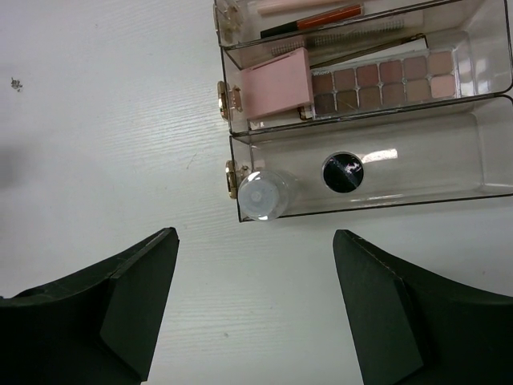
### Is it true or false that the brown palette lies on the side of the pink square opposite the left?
True

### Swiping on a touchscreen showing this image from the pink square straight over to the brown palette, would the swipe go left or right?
Right

